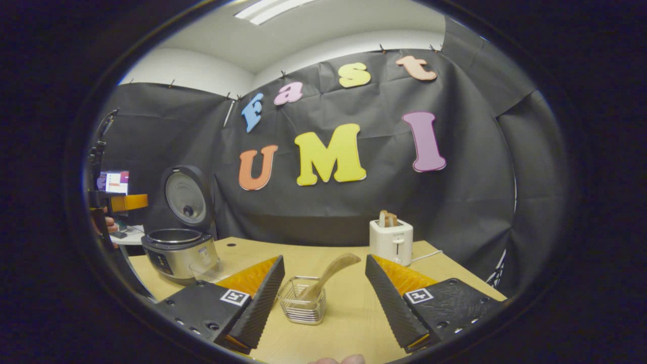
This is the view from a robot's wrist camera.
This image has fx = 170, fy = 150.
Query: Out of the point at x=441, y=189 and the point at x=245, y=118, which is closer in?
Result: the point at x=441, y=189
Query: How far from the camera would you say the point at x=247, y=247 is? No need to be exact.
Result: about 0.81 m
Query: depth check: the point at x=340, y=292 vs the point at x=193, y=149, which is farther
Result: the point at x=193, y=149
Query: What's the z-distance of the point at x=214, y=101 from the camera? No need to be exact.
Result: about 1.13 m
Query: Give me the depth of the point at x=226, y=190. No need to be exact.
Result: about 1.07 m
